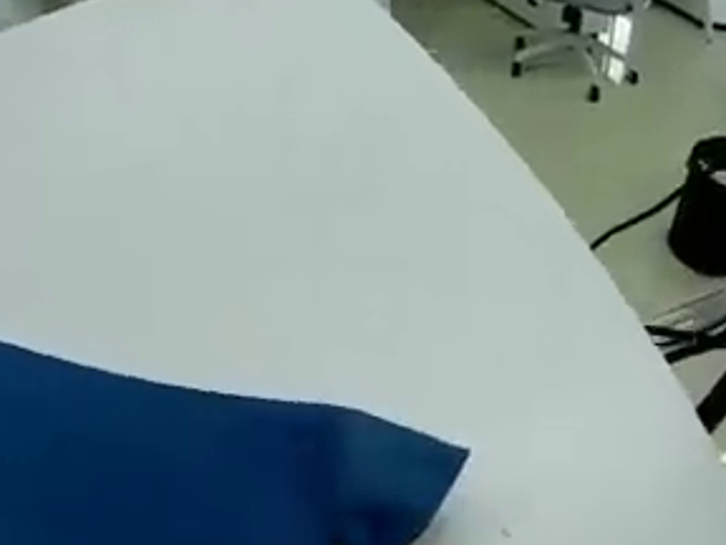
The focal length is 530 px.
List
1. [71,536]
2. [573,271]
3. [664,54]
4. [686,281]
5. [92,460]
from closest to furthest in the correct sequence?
[71,536], [92,460], [573,271], [686,281], [664,54]

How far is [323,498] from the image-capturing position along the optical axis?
0.141m

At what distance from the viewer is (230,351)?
8.14 inches

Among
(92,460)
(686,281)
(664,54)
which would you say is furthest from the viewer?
(664,54)

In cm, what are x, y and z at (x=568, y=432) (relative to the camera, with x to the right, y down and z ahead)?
(7.3, 5.6, 17.2)

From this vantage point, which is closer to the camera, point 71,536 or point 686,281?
point 71,536

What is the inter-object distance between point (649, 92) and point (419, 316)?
7.623 feet

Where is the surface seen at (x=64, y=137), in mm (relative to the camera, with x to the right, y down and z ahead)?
(-234, -110, 363)

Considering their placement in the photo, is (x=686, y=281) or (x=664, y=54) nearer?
(x=686, y=281)

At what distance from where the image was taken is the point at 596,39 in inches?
86.71

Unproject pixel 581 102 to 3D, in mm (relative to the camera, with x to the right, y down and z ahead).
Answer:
(859, -685, 1911)

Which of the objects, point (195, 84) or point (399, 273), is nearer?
point (399, 273)

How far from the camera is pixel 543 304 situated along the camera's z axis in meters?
0.215

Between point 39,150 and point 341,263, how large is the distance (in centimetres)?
28.7

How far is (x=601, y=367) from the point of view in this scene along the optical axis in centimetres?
19.0

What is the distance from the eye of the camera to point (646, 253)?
1325 mm

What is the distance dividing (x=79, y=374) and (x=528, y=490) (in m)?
0.182

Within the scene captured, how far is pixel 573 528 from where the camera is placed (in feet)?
0.482

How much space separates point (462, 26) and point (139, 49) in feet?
8.004

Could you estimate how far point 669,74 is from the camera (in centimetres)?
216.8

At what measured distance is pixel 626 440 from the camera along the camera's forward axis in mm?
167

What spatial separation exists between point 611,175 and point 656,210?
19.8 centimetres

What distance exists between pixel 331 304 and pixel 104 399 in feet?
0.335
